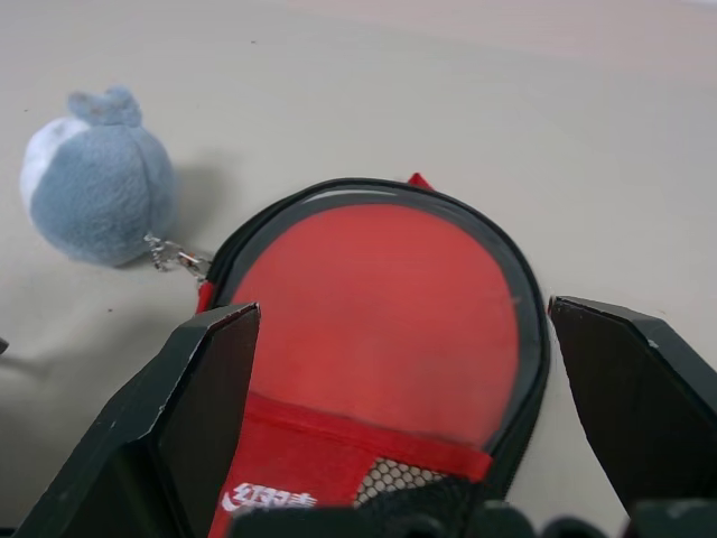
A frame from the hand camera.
- Camera-wise, the spot at pixel (241, 351) or the spot at pixel (247, 230), which is closer? Use a full sentence.
- Of the spot at pixel (241, 351) and the spot at pixel (247, 230), the lower depth value goes to the spot at pixel (241, 351).
- Camera-wise, the spot at pixel (50, 129) or the spot at pixel (403, 191), which is closer? Use a full sentence.
- Of the spot at pixel (50, 129) and the spot at pixel (403, 191), the lower depth value goes to the spot at pixel (50, 129).
- Camera-wise, the spot at pixel (466, 454) or the spot at pixel (478, 256), which is closer? Use a full sentence.
- Of the spot at pixel (466, 454) and the spot at pixel (478, 256), the lower depth value goes to the spot at pixel (466, 454).
- Depth to the spot at pixel (129, 225), please. Report lengths in cm. Use a full sentence.
- Along the camera's viewing axis, the spot at pixel (129, 225) is 21.9 centimeters out.
- Give the 3D distance separating the spot at pixel (50, 129) and the spot at pixel (241, 351). Report lengths in cm. Use a full sentence.
- From the spot at pixel (50, 129) to the spot at pixel (241, 351) it is 18.7 centimeters.
- If I drew a straight line from the spot at pixel (129, 225) to the spot at pixel (478, 256), how long would it be, in cm? Reply in plain English.
- Straight-line distance, the spot at pixel (129, 225) to the spot at pixel (478, 256): 18.5 centimeters.
- What is the direct line distance between the spot at pixel (247, 230) and the spot at pixel (403, 191), in cm? Use a full sentence.
- In the real scene, the spot at pixel (247, 230) and the spot at pixel (403, 191) are separated by 9.8 centimeters, point to point.
